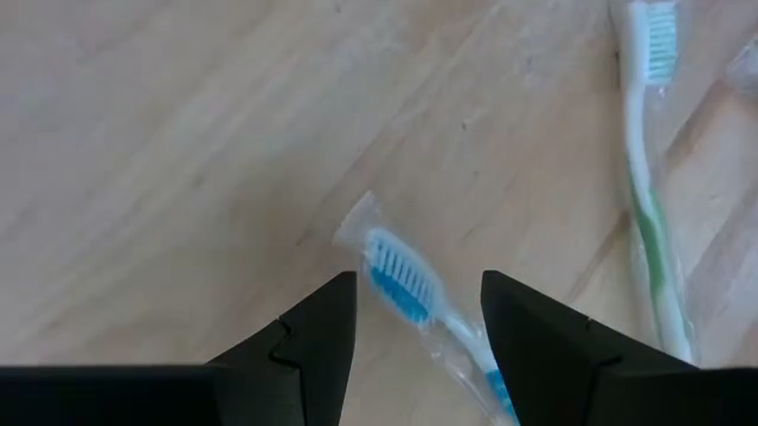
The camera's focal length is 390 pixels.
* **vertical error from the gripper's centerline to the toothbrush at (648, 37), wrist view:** 6.9 centimetres up
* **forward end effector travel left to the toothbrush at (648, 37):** 5.2 centimetres
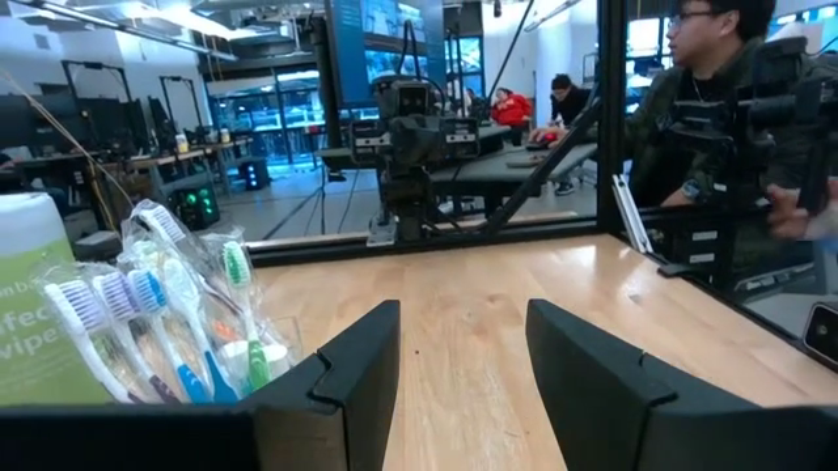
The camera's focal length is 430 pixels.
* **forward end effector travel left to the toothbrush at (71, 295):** 9.1 centimetres
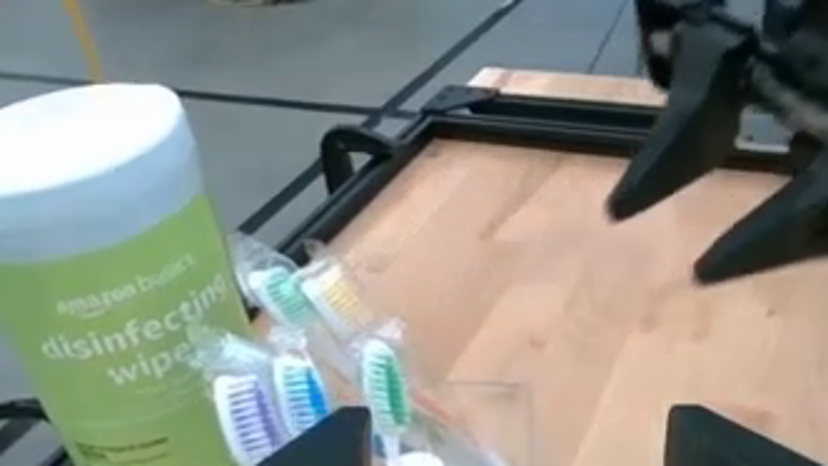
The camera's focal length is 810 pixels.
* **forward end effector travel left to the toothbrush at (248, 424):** 13.3 centimetres
